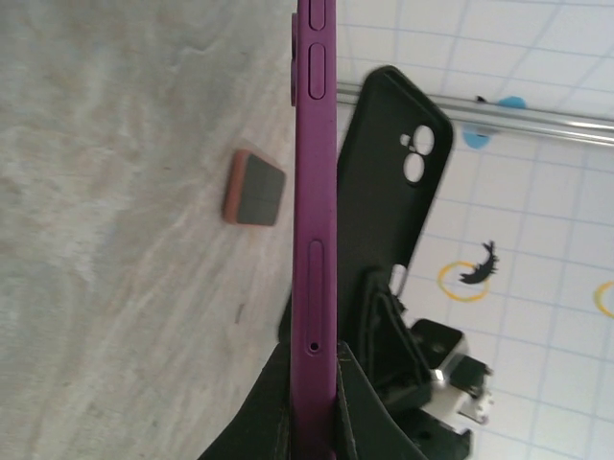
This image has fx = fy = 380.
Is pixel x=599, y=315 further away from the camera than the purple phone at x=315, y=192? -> Yes.
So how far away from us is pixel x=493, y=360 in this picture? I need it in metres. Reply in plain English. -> The z-distance from the camera to pixel x=493, y=360 is 0.606 metres.
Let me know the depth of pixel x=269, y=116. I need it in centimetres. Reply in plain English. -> The estimated depth of pixel x=269, y=116 from the camera is 41.8 centimetres.
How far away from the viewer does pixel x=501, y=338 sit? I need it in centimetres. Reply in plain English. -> Measured from the camera, pixel x=501, y=338 is 60.9 centimetres away.
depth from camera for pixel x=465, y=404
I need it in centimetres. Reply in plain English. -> Looking through the camera, pixel x=465, y=404 is about 25.2 centimetres away.
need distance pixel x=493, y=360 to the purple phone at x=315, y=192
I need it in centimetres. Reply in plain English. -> Straight-line distance, pixel x=493, y=360 to the purple phone at x=315, y=192: 65.0 centimetres.
